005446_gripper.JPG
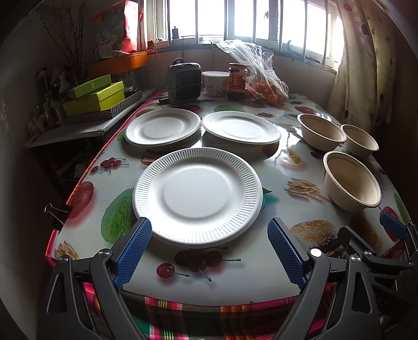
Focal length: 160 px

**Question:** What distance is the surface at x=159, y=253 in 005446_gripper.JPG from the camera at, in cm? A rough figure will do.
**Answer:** 16 cm

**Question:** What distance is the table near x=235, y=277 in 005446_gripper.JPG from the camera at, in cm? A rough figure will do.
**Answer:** 14 cm

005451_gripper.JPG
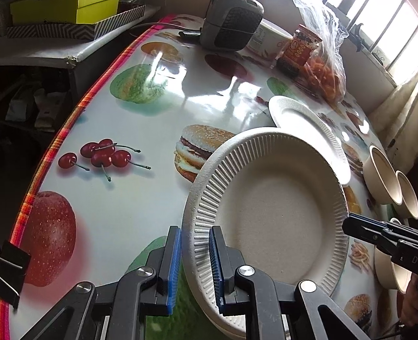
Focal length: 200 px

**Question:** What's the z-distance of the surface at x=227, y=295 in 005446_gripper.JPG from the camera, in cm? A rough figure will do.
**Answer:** 13 cm

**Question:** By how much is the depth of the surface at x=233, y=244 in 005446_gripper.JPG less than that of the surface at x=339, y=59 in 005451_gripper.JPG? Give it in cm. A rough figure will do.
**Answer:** 27 cm

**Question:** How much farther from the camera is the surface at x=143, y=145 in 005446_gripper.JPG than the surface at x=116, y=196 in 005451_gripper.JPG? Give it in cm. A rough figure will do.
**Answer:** 13 cm

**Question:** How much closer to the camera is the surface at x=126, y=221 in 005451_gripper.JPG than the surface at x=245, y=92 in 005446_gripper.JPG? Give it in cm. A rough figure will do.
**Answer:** 38 cm

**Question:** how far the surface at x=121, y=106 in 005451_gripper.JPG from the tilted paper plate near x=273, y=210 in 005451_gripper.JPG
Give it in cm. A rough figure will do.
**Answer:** 19 cm

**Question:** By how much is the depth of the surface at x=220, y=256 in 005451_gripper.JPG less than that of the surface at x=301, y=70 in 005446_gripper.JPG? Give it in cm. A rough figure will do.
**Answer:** 52 cm

